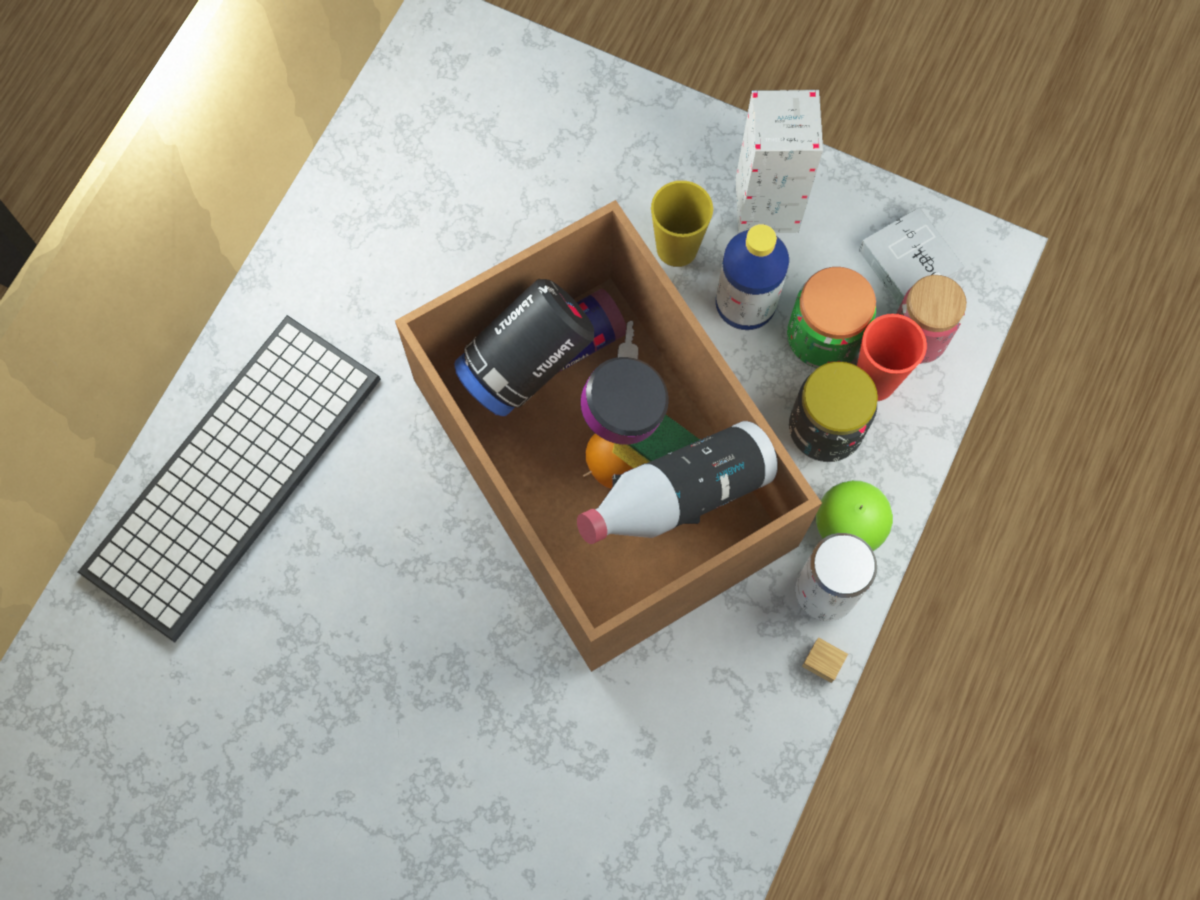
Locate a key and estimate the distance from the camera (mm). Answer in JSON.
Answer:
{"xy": [628, 346], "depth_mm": 1622}

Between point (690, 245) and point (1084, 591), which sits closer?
point (690, 245)

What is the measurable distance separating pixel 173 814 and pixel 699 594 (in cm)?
57.7

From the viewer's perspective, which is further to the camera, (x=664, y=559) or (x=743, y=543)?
(x=664, y=559)

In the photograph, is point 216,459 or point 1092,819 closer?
point 216,459

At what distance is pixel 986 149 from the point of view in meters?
2.749

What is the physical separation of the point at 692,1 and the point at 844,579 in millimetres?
1702

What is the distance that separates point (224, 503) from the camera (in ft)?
5.211

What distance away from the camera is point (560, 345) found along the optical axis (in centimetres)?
151.0

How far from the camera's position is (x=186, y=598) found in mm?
1556

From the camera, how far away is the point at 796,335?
1619mm

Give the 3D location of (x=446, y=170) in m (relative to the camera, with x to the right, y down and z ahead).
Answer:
(-0.179, -0.325, 1.731)

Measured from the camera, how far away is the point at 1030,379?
8.560 ft

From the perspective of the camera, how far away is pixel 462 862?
1.491 meters

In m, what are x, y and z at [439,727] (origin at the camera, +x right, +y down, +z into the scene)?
(-0.165, 0.286, 1.533)

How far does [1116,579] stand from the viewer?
2499mm

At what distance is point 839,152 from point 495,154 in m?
0.403

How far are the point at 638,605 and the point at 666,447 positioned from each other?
189 mm

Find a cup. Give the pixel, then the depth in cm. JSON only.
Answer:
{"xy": [891, 352], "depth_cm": 162.2}
